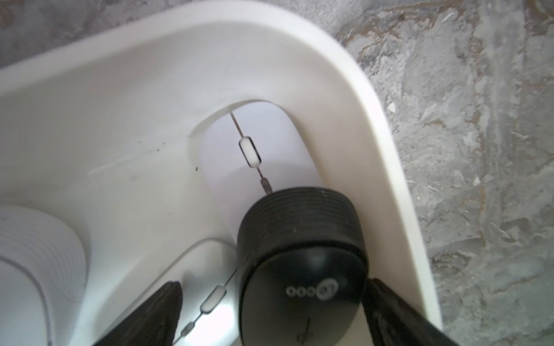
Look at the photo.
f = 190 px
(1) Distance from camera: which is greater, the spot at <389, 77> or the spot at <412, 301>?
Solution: The spot at <389, 77>.
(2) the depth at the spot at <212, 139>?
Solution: 10.5 cm.
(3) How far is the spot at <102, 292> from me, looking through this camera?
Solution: 11.9 cm.
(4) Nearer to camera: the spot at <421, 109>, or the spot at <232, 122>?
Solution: The spot at <232, 122>.
